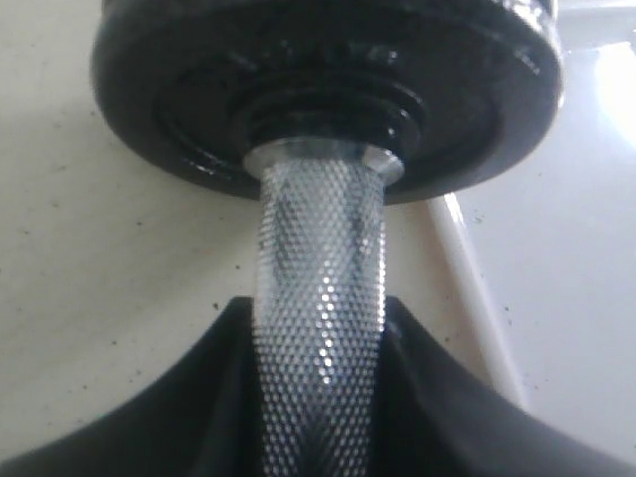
Looking through the camera, the point at column 284, row 392 is about 9.2cm away.
In the real scene, the point at column 411, row 356 and the point at column 73, row 447 are separated by 5.0cm, point to point.
The point at column 411, row 356 has a depth from the camera of 9.0cm.
Along the camera's viewing axis, the point at column 73, row 447 is 6.3cm out.
Between the point at column 435, row 401 and the point at column 7, row 140, the lens is nearest to the point at column 435, row 401.
